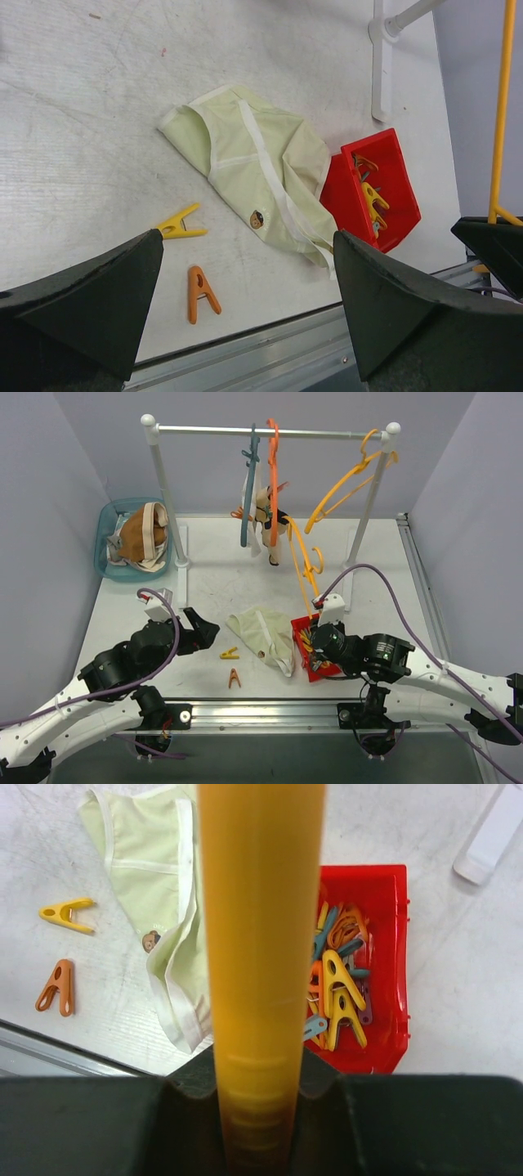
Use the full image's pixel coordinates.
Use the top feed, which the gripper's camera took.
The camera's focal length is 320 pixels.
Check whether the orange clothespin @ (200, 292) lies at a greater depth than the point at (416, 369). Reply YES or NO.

YES

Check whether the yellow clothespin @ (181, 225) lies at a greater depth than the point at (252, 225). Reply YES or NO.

NO

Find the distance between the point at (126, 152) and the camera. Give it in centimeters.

32 centimeters

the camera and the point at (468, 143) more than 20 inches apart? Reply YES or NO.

YES

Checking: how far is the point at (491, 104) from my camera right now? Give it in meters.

0.72 meters

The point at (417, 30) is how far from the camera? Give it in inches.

27 inches

